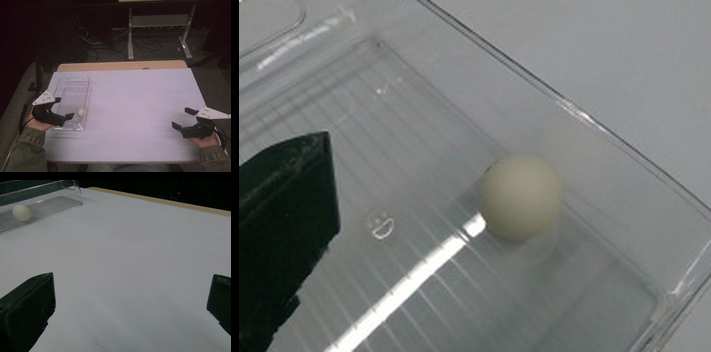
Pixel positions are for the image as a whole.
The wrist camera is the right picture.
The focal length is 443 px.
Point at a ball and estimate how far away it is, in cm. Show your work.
Location: (521, 199)
Edges: (483, 214), (559, 180)
Apparent span = √((559 - 483)² + (214 - 180)²) = 83 px
True span ≈ 4.1 cm
Distance = focal length · true span / apparent span = 443 · 4.1 / 83 = 21.9 cm
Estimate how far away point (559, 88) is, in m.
0.290
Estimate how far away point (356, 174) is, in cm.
25.8
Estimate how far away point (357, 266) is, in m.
0.227
